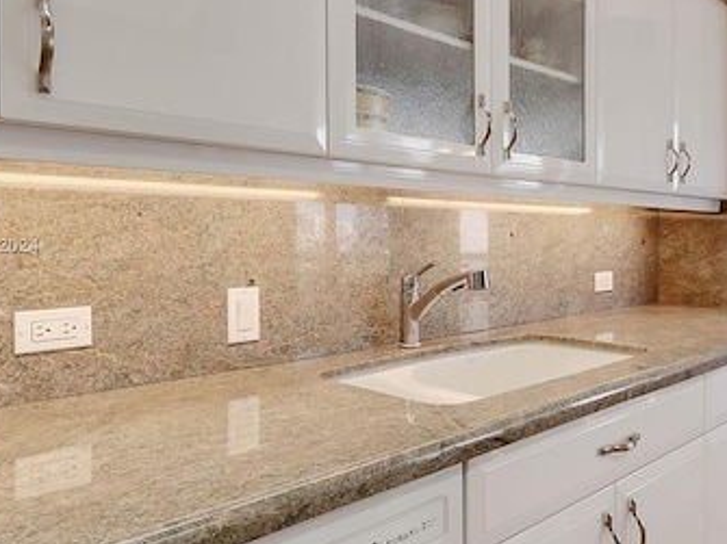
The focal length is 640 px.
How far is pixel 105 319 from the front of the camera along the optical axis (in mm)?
1245

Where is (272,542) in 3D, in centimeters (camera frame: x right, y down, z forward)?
(-9, 30, 74)

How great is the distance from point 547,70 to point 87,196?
116 centimetres

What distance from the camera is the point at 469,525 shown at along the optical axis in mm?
949

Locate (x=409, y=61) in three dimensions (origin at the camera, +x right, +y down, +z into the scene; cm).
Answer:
(10, -46, 137)

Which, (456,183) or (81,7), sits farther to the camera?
(456,183)

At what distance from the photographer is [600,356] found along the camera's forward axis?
1.63m

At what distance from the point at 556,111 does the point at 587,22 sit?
291mm

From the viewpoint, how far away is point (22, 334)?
1.16 meters

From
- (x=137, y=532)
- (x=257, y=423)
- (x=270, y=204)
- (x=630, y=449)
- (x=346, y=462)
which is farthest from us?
(x=270, y=204)

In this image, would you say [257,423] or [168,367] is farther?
[168,367]

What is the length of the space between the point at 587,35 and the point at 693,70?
67 cm

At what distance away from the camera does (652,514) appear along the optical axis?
1.29 meters

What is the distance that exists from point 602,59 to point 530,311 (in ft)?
2.69

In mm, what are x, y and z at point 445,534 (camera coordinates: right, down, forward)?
(123, 374, 920)

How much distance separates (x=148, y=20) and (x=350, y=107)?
0.38 m

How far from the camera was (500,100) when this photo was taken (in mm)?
1490

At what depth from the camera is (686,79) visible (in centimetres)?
208

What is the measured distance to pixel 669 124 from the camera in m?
2.01

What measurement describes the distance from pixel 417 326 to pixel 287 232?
423mm

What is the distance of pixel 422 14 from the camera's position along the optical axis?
1.42m

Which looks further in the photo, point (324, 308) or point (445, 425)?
point (324, 308)

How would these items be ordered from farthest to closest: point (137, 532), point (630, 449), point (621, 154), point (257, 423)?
point (621, 154)
point (630, 449)
point (257, 423)
point (137, 532)
